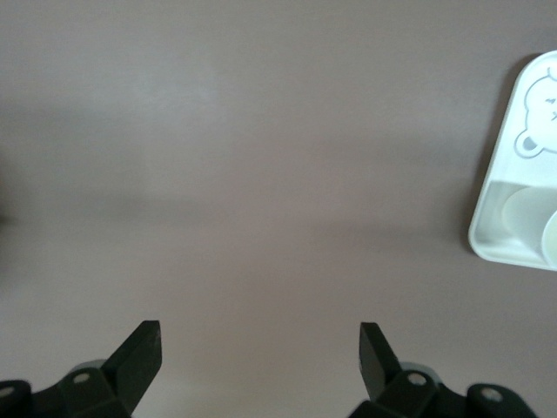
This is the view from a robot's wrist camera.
### Depth of the surface at (x=246, y=289) from the viewer in centimeters?
The range from the camera to the surface at (x=246, y=289) is 42.1cm.

### Tell me how far into the scene the surface at (x=310, y=232) sits, measured from the camera. Measure in centimeters.
Relative to the camera, the surface at (x=310, y=232) sits at a depth of 39.7cm.

### How distant is the surface at (x=310, y=232) from the surface at (x=246, y=289) in centimeters?
The estimated distance from the surface at (x=310, y=232) to the surface at (x=246, y=289) is 10.9cm.

### Estimate how far from the lens the surface at (x=129, y=328) is. Measure in centimeters.
The camera's distance to the surface at (x=129, y=328) comes out to 44.7cm.

### Estimate depth: the surface at (x=289, y=336). Measure in centimeters.
In this image, the depth of the surface at (x=289, y=336) is roughly 43.6cm.

